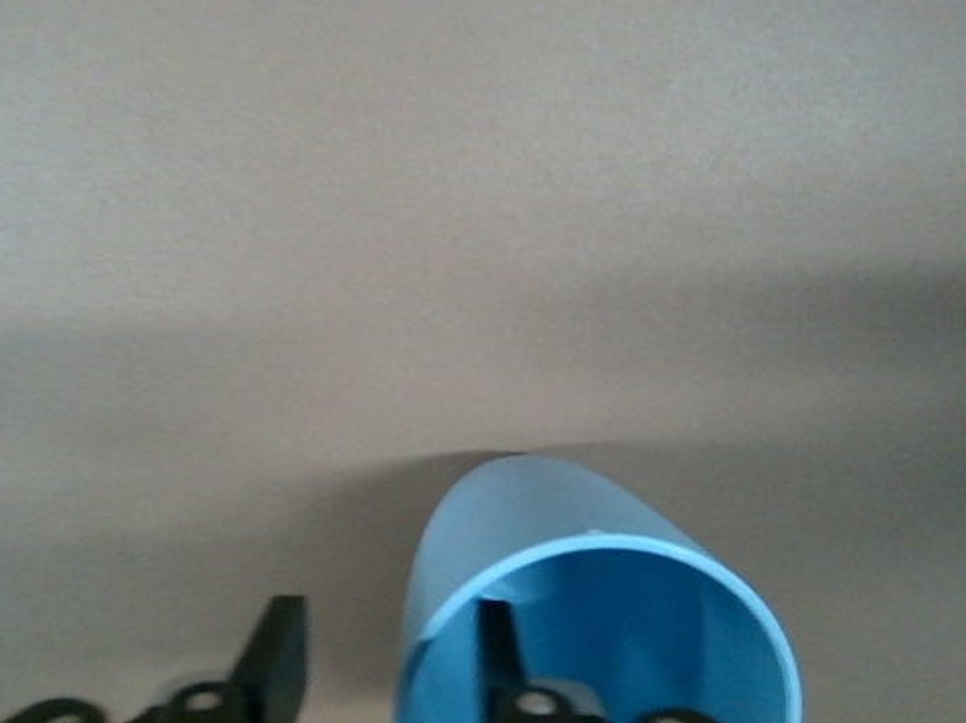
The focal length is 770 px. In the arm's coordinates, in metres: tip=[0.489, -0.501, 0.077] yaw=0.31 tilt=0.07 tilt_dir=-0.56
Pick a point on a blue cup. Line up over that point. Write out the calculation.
Blue cup: pixel (589, 662)
Where the gripper would land: (388, 671)
Error right in the picture ≈ 0.054 m
Error up in the picture ≈ -0.024 m
Picture right, in the arm's axes = (cos(yaw), sin(yaw)) = (cos(0.31), sin(0.31)) = (0.952, 0.305)
Picture up, in the arm's axes = (-sin(yaw), cos(yaw)) = (-0.305, 0.952)
Move = error right × picture right + error up × picture up = 0.054 × (0.952, 0.305) + (-0.024) × (-0.305, 0.952) = (0.059, -0.006) m
Target = tip + move = (0.489, -0.501) + (0.059, -0.006) = (0.548, -0.507) m
Distance to move = √(0.059² + (-0.006)²) = 0.059 m
Already lined up (within 0.02 m)? 0.059 ≥ 0.02, so no
